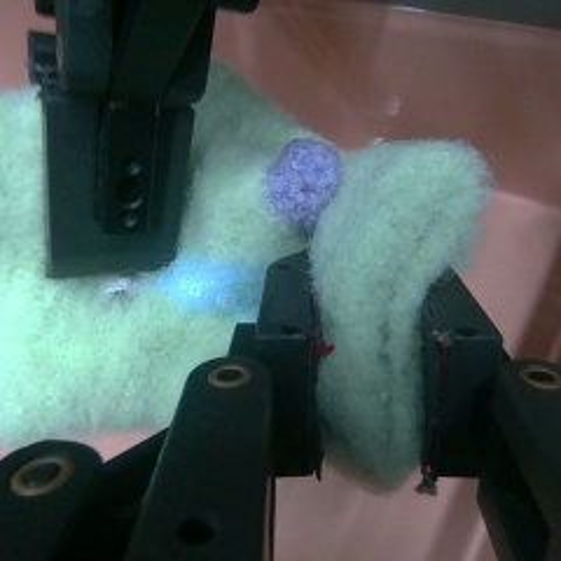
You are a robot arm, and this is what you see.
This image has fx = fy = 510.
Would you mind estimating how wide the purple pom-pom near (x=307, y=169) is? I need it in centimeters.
1.4
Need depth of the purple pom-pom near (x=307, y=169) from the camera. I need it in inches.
3.9
